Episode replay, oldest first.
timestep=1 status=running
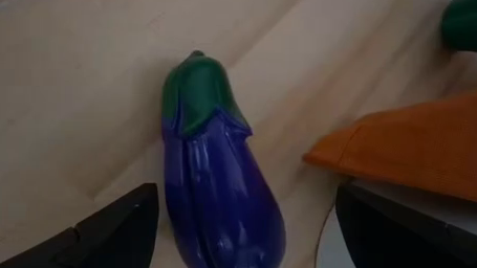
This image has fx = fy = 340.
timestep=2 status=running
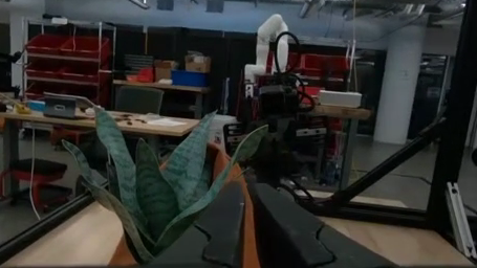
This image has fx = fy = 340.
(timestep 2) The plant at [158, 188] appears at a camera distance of 30 centimeters.
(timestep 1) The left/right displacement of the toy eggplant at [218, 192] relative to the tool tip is 1 centimeter to the left.
